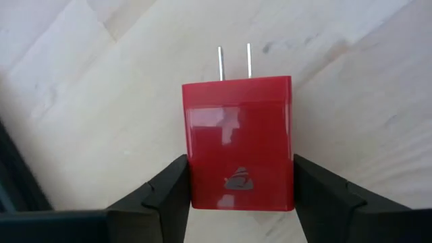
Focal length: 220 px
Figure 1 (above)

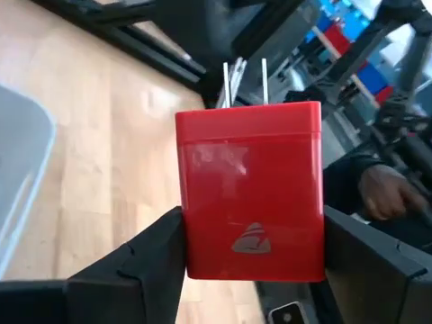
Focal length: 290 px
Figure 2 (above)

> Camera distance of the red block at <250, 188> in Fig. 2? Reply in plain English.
Somewhere near 9.2 cm.
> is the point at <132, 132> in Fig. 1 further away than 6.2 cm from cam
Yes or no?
Yes.
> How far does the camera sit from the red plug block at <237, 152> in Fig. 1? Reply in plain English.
Somewhere near 9.0 cm.
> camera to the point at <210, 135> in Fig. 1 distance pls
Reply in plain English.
It's roughly 9.0 cm from the lens.
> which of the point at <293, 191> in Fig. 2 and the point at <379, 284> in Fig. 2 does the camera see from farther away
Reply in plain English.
I'd go with the point at <293, 191> in Fig. 2.
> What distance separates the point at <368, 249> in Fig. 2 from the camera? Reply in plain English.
About 7.0 cm.
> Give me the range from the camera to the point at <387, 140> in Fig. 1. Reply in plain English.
I'd say 10.7 cm.
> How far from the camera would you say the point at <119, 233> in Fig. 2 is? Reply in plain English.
Maybe 27.2 cm.
